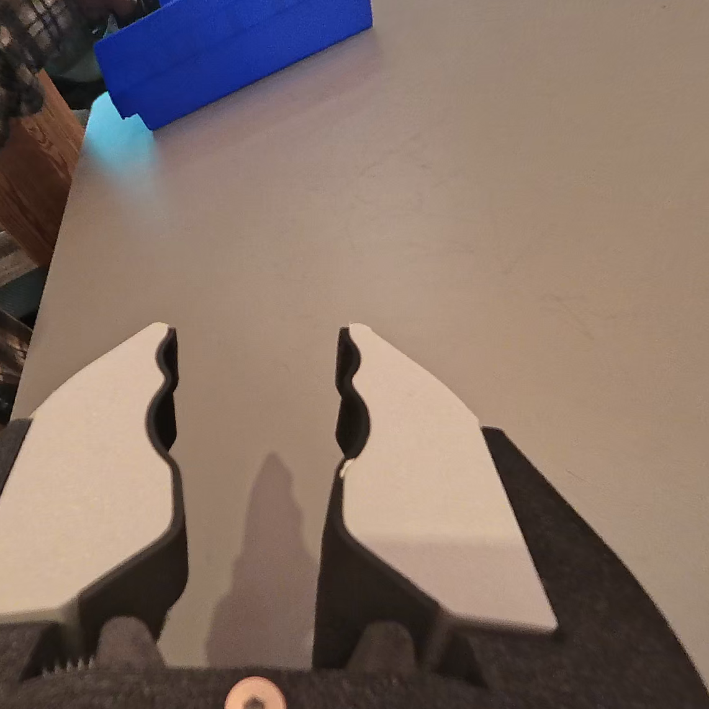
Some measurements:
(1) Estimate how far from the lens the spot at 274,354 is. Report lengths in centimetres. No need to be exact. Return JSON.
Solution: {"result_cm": 29}
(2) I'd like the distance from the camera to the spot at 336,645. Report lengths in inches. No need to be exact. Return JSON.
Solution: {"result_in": 7}
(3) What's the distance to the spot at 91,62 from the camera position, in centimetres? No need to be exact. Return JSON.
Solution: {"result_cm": 204}
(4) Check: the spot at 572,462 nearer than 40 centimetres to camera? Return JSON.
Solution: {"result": true}
